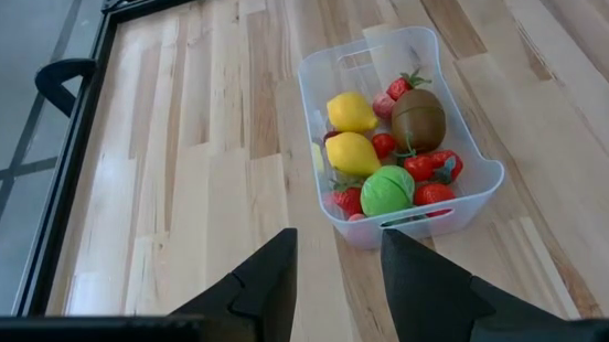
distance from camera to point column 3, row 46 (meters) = 2.5
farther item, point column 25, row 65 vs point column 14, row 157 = point column 25, row 65
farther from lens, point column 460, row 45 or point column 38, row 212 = point column 38, row 212
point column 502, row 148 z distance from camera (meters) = 0.3
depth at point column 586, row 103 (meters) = 0.4
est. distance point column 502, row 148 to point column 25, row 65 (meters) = 2.8
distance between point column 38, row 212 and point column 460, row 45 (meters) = 1.8
